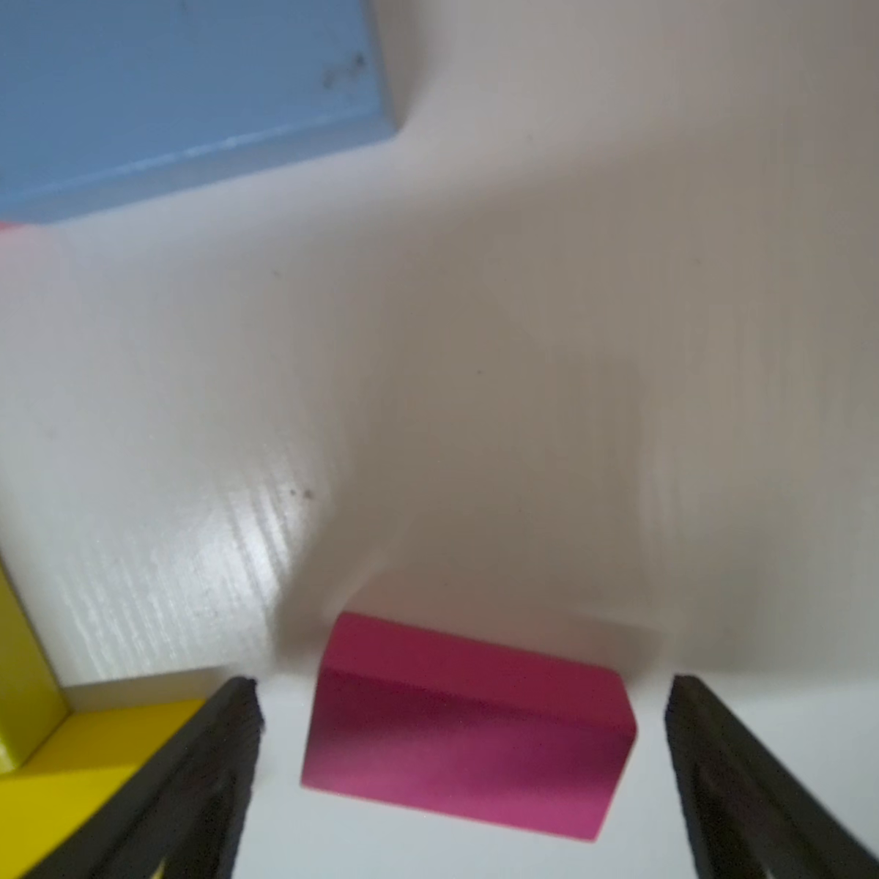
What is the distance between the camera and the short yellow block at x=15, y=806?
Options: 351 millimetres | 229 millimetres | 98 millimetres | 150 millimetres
98 millimetres
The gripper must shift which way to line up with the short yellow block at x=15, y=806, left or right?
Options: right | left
left
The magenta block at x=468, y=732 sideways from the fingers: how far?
Right by 2 millimetres.
